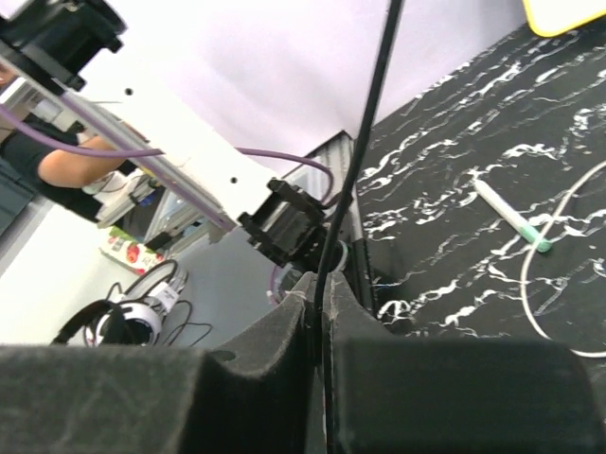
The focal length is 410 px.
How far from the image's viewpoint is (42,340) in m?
1.949

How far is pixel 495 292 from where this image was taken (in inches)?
13.90

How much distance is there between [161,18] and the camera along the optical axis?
2.068 ft

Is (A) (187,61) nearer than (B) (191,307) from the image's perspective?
Yes

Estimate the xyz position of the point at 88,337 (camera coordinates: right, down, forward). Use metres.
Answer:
(-0.353, 0.183, 0.710)

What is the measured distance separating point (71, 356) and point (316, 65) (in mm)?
688

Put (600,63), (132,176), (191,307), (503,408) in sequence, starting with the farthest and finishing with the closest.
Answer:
(132,176) > (191,307) > (600,63) > (503,408)

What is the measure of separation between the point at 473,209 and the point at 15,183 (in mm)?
2652

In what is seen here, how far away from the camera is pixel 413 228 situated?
47.5cm

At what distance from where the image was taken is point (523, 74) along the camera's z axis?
51.0cm

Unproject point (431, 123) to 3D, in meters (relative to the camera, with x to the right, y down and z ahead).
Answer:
(0.188, -0.151, 0.584)

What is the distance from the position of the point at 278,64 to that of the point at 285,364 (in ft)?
2.149

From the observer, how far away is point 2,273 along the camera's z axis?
2.085m

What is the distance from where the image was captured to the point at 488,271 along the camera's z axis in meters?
0.371

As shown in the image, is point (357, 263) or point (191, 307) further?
point (191, 307)

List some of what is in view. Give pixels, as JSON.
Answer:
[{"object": "black cord", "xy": [369, 105]}]

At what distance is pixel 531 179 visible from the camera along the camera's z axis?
1.316ft

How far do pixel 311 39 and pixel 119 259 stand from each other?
61.4 centimetres
